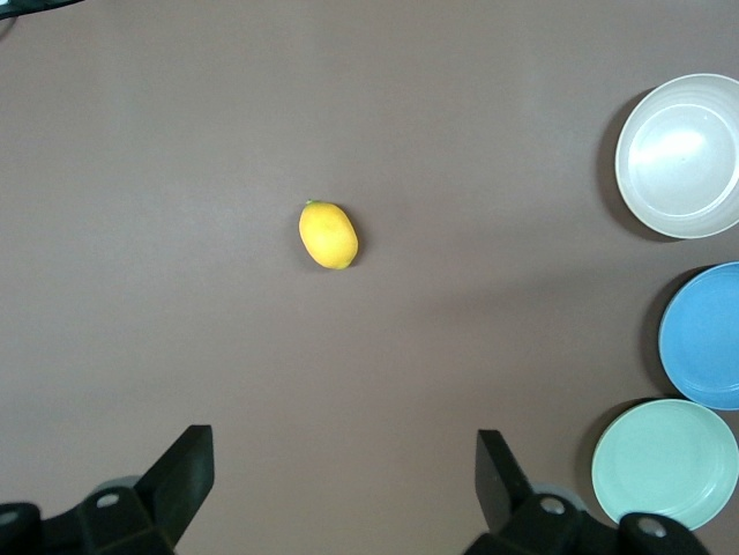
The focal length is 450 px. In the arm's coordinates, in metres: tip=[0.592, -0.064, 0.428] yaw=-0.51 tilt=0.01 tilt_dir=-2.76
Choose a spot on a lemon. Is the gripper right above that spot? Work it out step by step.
Lemon: at (327, 231)
Spot straight below the gripper: (367, 299)
Gap right in the picture ≈ -0.044 m
Gap up in the picture ≈ 0.089 m
Picture right, in the arm's axes = (cos(yaw), sin(yaw)) = (cos(-0.51), sin(-0.51)) = (0.873, -0.488)
Picture up, in the arm's axes = (-sin(yaw), cos(yaw)) = (0.488, 0.873)
Move = gap right × picture right + gap up × picture up = -0.044 × (0.873, -0.488) + 0.089 × (0.488, 0.873) = (0.005, 0.099) m
New position = tip + move = (0.592, -0.064) + (0.005, 0.099) = (0.597, 0.035) m
Distance to move = √(0.005² + 0.099²) = 0.099 m
Lined up (within 0.02 m)? 0.099 ≥ 0.02, so no
